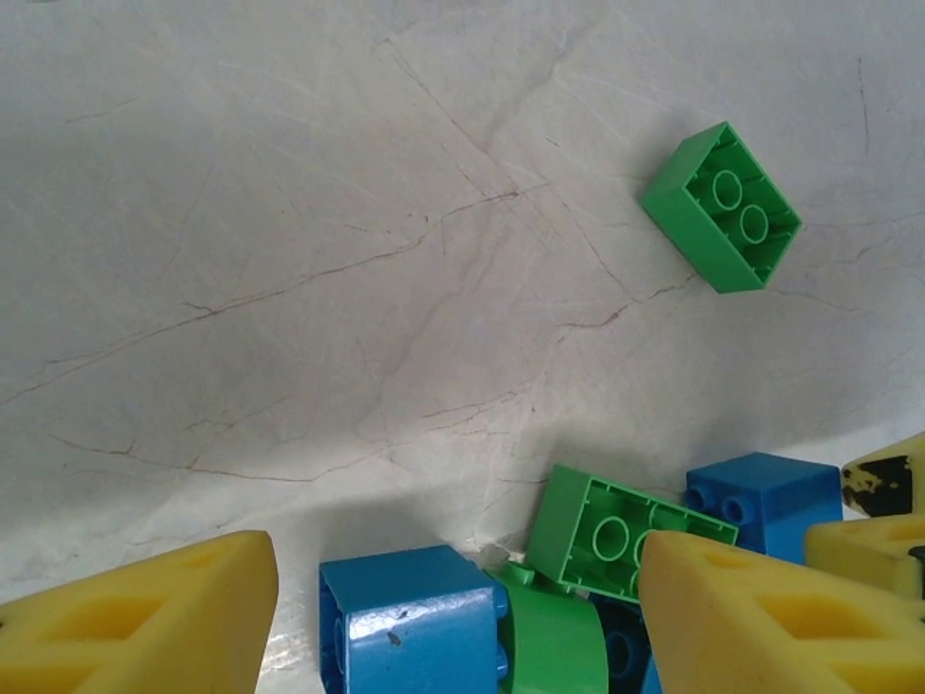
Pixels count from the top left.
fingertips to the green lego located at [596, 521] = 0.083 meters
closest to claw, the blue brick located at [409, 618] or the small green studded plastic brick located at [711, 198] = The blue brick
